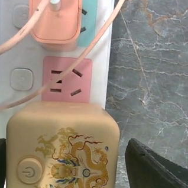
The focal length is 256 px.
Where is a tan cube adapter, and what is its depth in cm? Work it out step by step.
Position in the image: (61, 167)
Opposite edges: (6, 158), (116, 164)
Span in pixels = sqrt((116 - 6)**2 + (164 - 158)**2) = 110 px
Real span ~ 5.4 cm
Depth = focal length * real span / span in pixels = 256 * 5.4 / 110 = 12.6 cm
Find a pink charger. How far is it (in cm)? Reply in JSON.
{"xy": [57, 7], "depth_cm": 13.0}
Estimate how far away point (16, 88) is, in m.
0.18
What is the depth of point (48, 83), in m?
0.18
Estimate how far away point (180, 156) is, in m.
0.22
